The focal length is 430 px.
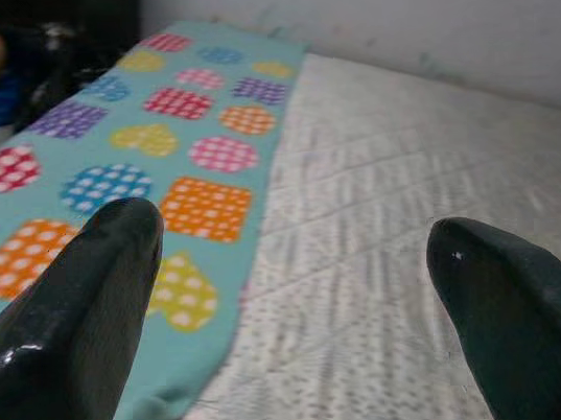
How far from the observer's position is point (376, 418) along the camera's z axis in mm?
467

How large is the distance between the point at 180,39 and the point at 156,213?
1.30 meters

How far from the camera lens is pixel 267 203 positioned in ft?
2.41

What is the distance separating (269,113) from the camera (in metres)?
1.00

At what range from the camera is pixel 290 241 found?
66.8 cm

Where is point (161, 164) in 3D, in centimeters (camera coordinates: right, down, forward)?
(-21.5, -8.2, 76.3)

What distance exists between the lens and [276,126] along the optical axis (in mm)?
956

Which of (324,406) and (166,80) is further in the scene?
(166,80)

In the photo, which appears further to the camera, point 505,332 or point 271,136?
point 271,136

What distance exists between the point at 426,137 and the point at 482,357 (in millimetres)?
1045

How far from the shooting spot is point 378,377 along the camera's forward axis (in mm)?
505

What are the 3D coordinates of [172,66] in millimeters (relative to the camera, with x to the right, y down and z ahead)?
(-283, -377, 1107)

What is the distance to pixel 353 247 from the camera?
0.68 meters

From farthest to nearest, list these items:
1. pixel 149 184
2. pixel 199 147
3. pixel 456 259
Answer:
pixel 199 147 → pixel 149 184 → pixel 456 259

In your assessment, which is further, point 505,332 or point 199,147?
point 199,147

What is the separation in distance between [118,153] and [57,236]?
0.23 m

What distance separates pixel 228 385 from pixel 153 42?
1.05 m

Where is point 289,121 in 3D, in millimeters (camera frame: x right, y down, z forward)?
(21, -205, 992)

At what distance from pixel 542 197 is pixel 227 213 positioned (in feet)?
2.24

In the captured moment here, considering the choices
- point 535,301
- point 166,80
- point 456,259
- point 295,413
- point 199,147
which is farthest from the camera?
point 166,80

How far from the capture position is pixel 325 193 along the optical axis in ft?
2.59

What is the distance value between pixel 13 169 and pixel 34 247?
195mm

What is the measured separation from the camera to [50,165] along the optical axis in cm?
70.5
